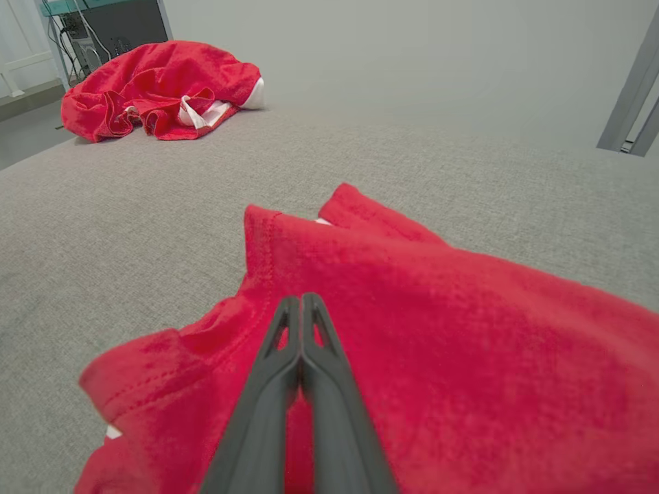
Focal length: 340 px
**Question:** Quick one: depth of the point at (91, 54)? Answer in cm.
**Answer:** approx. 127.8 cm

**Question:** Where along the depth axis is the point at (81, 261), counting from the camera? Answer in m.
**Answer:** approx. 0.204 m

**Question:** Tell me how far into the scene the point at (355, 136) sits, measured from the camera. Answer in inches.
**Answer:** approx. 13.2 in

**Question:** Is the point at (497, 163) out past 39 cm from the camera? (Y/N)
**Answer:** N

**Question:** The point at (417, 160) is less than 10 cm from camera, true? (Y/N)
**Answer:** N

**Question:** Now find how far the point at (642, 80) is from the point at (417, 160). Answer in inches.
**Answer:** approx. 17.3 in

